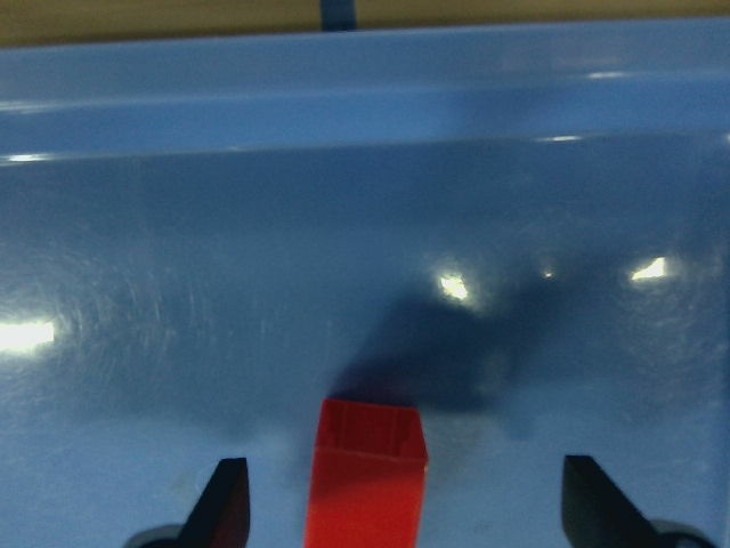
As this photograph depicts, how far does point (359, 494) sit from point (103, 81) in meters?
0.13

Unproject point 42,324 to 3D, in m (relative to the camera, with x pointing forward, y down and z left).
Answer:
(0.166, 0.016, 0.103)

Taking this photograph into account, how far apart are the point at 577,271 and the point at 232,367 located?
113mm

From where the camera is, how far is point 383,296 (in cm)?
16.5

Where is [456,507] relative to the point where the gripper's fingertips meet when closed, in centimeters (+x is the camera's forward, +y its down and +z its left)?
(2.0, 2.1, -1.8)

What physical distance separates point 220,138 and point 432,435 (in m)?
0.12

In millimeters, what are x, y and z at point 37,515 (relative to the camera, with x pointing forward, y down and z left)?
(179, 83, 114)

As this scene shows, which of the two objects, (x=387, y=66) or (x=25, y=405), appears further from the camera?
(x=25, y=405)

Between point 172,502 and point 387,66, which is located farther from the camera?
point 172,502

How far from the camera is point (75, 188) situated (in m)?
0.16

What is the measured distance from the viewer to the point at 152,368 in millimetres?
169

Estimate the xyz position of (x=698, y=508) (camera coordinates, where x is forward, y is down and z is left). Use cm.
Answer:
(18.1, 8.1, -11.3)

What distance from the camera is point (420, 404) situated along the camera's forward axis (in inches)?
6.80

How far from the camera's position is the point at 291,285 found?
6.47 inches

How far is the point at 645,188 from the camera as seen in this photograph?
160 mm

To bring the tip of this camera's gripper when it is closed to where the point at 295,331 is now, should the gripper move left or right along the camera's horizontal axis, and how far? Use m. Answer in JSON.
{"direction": "left", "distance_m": 0.035}

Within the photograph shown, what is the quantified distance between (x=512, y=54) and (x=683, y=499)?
0.16 m

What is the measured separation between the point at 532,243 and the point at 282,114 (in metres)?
0.08

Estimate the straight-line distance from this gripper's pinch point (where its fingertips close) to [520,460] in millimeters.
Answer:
42

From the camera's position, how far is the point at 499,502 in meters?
0.18

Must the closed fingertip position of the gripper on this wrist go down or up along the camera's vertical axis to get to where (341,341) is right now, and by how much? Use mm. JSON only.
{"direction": "up", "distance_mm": 37}

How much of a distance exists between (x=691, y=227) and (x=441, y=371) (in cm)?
8.9

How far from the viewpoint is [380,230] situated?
6.35 inches

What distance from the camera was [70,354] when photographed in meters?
0.17

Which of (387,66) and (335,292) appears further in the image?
(335,292)
